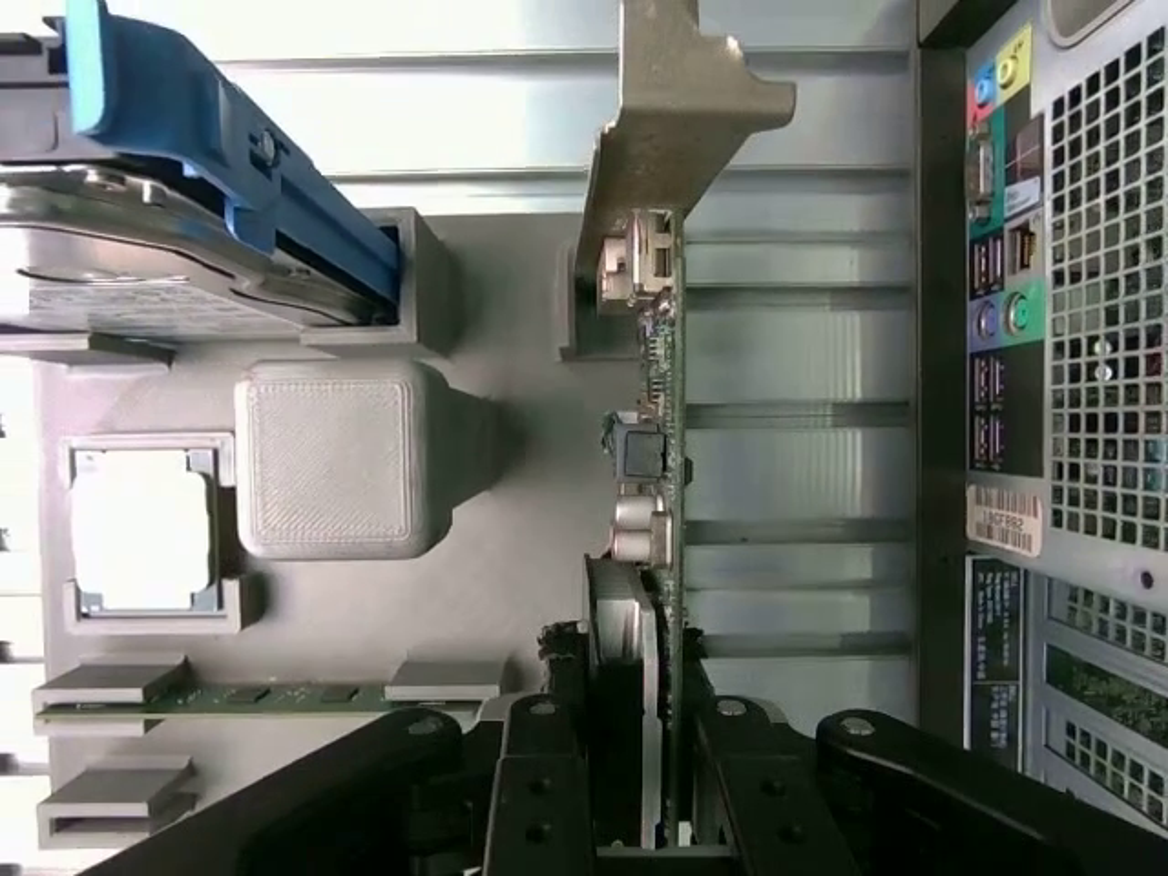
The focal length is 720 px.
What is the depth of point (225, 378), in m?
0.239
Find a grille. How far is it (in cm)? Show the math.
Position in the image: (1108, 418)
Edge pixels: (1108, 63), (1110, 539)
Apparent size = sqrt((1110 - 1108)^2 + (539 - 63)^2) = 476 px
Physical size: about 11.1 cm
Distance from the camera = focal length * physical size / apparent size = 720 * 11.1 / 476 = 16.8 cm
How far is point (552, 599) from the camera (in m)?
0.242
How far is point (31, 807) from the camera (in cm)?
25.5
